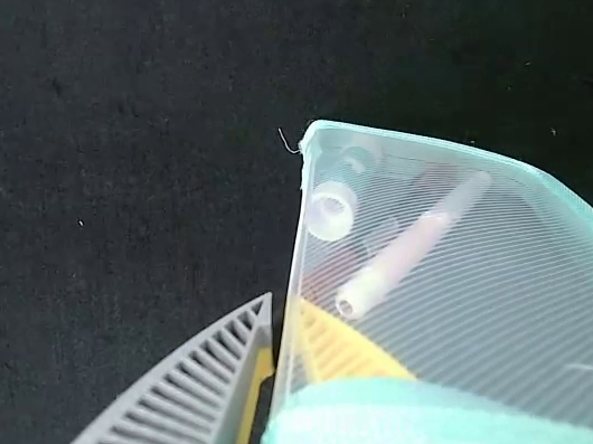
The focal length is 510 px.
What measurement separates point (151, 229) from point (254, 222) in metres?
0.05

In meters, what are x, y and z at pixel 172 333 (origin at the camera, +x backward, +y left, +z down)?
(-0.262, 0.063, 0.057)

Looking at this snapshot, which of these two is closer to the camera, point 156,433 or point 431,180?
point 156,433

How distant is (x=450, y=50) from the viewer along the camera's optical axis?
0.767 ft

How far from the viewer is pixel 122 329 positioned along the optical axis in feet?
0.86

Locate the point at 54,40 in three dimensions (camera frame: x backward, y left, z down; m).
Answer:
(-0.238, 0.111, -0.083)

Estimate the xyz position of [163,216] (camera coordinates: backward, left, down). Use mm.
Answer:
(-251, 65, -3)

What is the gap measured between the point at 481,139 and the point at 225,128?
121 mm

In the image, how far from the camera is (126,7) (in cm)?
23.5

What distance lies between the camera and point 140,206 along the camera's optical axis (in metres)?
0.25

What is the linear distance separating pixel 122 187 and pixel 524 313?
7.50 inches

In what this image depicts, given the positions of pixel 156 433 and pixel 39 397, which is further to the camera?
pixel 39 397

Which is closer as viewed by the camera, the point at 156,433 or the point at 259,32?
the point at 156,433

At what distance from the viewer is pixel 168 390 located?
0.313 ft

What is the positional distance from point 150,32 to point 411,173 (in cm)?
13.7

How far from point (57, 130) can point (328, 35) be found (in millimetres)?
135

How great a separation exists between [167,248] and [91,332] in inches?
2.37

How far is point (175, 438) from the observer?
0.09 metres

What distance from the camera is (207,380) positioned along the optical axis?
0.329 ft

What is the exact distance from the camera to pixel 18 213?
0.25m

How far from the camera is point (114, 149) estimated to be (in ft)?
0.81
